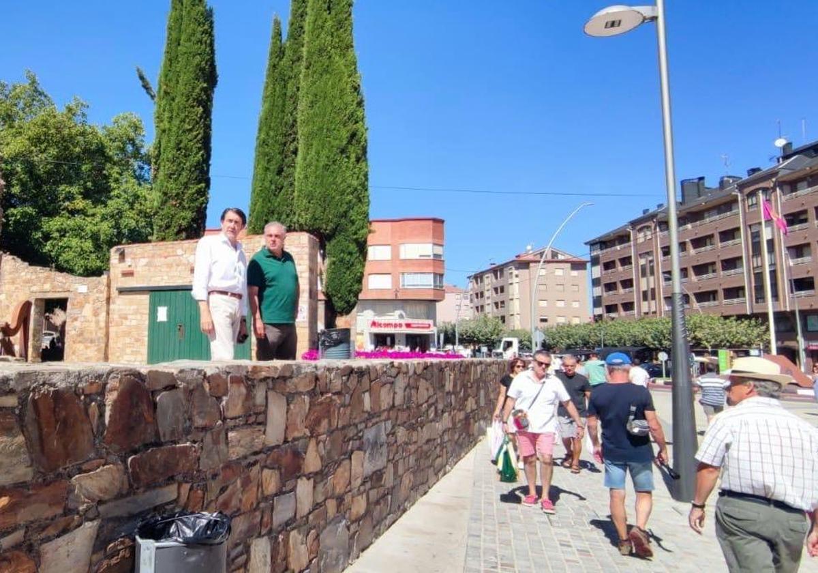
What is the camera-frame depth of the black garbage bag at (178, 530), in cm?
228.1
